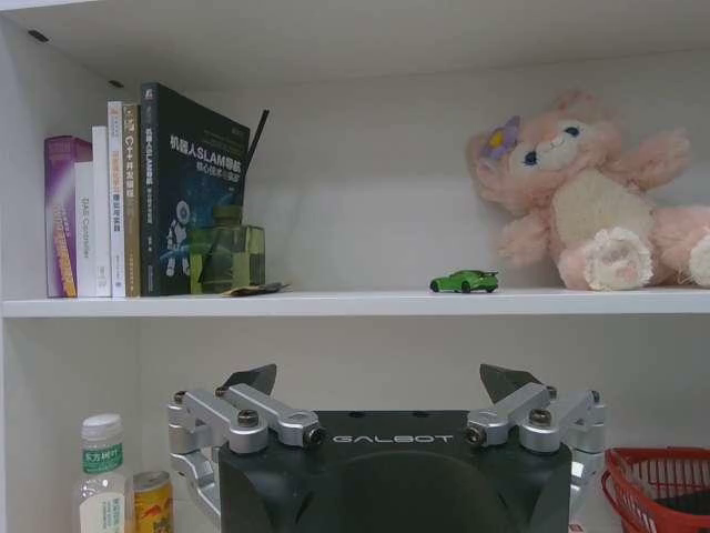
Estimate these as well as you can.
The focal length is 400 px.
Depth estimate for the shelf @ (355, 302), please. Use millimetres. 423 millimetres
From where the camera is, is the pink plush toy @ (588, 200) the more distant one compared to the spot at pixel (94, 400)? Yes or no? no
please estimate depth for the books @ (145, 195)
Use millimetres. 512 millimetres
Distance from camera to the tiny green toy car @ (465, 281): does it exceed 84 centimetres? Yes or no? no
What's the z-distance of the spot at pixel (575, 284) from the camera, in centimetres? 46.7 centimetres
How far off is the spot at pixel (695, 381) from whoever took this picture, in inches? 23.3 inches
